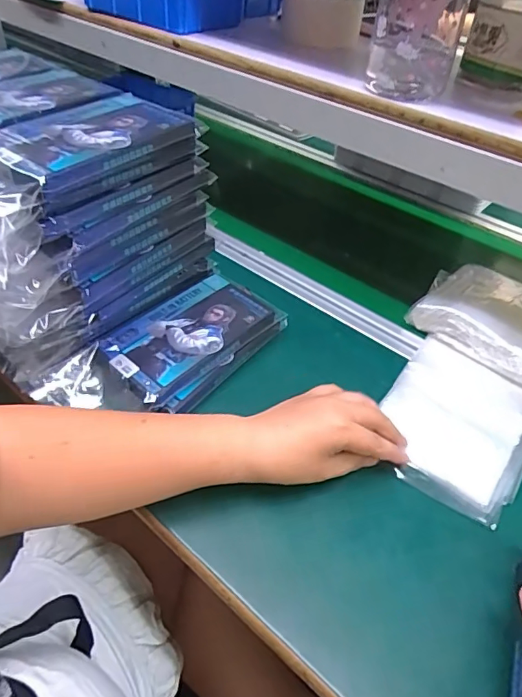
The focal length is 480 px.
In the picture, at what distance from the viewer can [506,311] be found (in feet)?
1.730

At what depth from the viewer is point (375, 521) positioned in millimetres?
392

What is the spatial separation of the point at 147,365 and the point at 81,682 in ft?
0.786

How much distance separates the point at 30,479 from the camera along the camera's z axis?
33.0 centimetres

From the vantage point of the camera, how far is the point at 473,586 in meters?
0.362

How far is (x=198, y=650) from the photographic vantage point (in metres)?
0.557

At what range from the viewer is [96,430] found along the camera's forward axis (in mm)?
353

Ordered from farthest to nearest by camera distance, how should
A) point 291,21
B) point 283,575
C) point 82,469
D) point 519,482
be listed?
point 291,21 > point 519,482 > point 283,575 > point 82,469

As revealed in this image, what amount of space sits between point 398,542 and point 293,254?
1.323ft

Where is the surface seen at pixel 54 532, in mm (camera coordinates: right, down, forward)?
(-225, 197, 542)

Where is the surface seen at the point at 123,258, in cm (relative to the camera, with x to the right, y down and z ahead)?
(-12.8, -8.5, 44.3)

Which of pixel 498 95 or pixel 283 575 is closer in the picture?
pixel 283 575

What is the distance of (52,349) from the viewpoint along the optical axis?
0.458 meters

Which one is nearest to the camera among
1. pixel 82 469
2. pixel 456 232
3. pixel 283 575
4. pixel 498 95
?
pixel 82 469

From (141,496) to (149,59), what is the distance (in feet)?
1.773

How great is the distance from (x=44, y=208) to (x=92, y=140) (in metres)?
0.075

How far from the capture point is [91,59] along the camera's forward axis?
0.679m

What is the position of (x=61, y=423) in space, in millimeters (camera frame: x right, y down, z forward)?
(-142, 52, 349)

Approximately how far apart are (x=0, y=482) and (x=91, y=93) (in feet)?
1.208

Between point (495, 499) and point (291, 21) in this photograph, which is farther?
point (291, 21)

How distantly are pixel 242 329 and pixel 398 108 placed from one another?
0.843 feet

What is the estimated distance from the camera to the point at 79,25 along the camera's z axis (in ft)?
2.137
